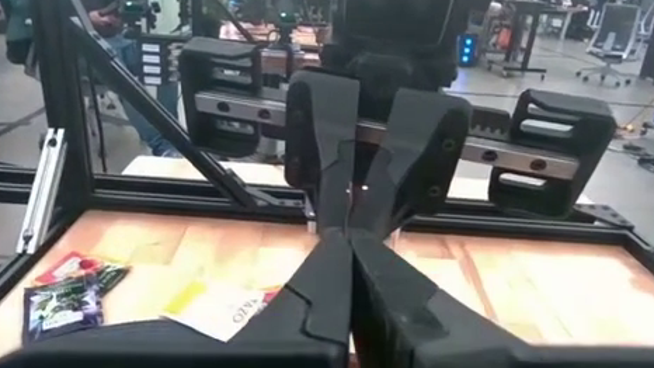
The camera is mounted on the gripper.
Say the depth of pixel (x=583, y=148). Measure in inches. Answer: Approx. 7.5 in
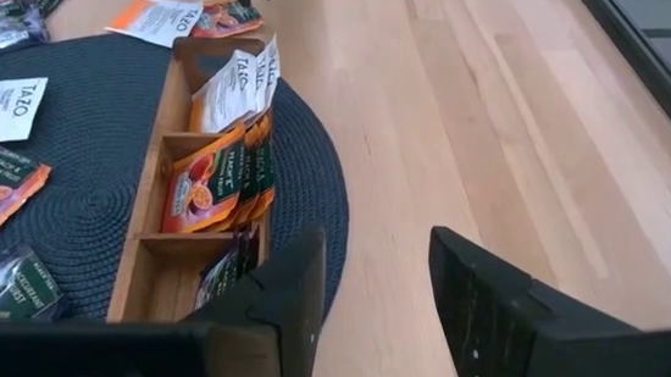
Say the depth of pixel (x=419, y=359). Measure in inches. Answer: Approx. 10.0 in
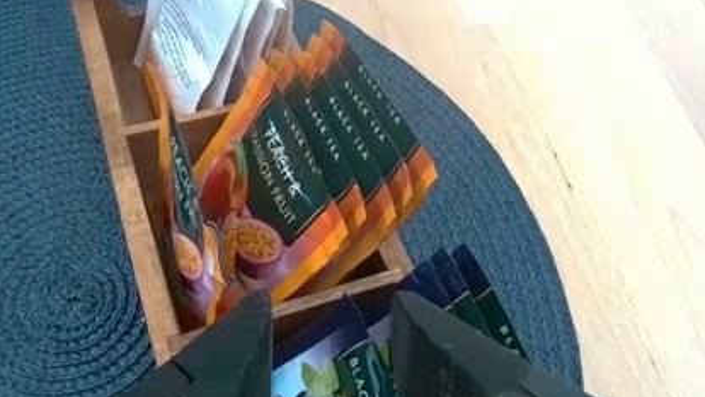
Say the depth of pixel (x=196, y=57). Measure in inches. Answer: Approx. 7.2 in
